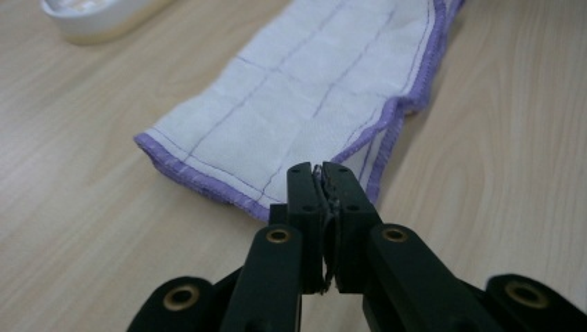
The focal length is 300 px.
How far is the surface at (x=474, y=78) from me, looking through this camera in mm?
208

Checking: how far is the surface at (x=208, y=130) from my camera right now in mm?
172

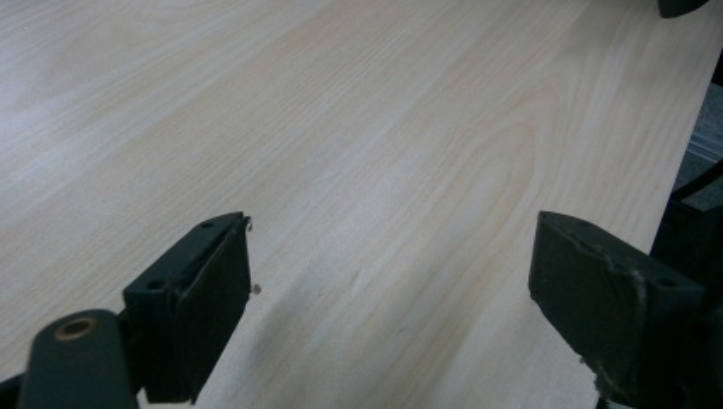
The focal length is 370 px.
How far is the surface at (x=214, y=261) from me, looking through this camera in mm?
76

Checking: how far is the surface at (x=568, y=67) from my camera right now in mm?
187

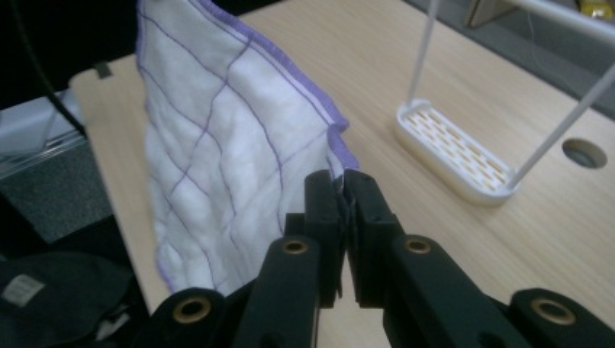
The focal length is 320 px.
How far is the surface at (x=383, y=32) from me, looking through this camera in mm?
550

Checking: how far is the surface at (x=119, y=154) from my camera right now in mm?
402

